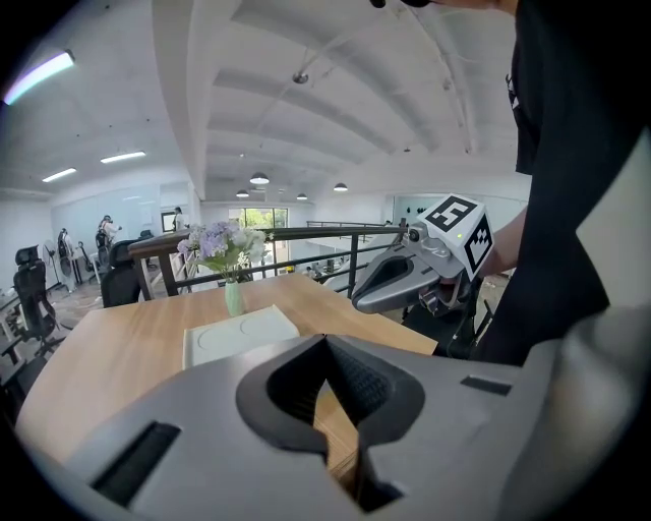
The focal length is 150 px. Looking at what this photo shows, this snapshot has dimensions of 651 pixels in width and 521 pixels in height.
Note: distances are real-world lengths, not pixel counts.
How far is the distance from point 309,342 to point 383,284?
12.5cm

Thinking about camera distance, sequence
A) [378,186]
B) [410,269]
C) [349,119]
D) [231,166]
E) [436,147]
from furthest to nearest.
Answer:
1. [378,186]
2. [231,166]
3. [436,147]
4. [349,119]
5. [410,269]

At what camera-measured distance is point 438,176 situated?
3.88m

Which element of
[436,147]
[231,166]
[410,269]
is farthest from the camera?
[231,166]

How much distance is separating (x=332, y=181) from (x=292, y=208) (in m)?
2.06

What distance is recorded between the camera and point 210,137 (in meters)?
2.72

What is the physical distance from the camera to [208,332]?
295 millimetres

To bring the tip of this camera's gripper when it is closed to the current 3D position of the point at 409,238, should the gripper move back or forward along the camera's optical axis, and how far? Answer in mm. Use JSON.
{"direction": "forward", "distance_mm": 95}

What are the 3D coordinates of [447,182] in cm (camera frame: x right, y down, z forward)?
(386.1, -248.5, 378.6)

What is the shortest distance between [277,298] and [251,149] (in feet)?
16.39

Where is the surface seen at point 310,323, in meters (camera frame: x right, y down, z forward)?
(-0.045, 0.201, 0.478)

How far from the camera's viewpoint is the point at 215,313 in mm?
478

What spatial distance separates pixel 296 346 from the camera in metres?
0.09

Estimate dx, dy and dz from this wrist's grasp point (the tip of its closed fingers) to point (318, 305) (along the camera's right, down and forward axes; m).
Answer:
(-0.030, 0.120, 0.473)

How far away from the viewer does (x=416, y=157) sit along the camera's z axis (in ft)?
13.33

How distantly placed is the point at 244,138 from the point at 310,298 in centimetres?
473.2

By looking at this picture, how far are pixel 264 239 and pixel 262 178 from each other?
385.9cm

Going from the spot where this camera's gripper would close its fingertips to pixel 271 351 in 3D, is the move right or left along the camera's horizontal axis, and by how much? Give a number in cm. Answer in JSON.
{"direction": "left", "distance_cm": 3.9}

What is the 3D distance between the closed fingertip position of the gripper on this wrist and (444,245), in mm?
165

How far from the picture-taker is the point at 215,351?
249 mm

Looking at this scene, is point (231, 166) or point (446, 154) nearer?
point (446, 154)

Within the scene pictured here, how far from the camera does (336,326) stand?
18.23 inches

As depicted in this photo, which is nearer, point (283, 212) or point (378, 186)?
point (378, 186)

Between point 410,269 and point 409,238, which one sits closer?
point 410,269

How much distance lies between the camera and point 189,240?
34.7 centimetres

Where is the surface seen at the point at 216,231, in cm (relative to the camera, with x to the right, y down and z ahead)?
(-29.4, -8.1, 36.4)

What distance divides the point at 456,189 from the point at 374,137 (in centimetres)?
297.4
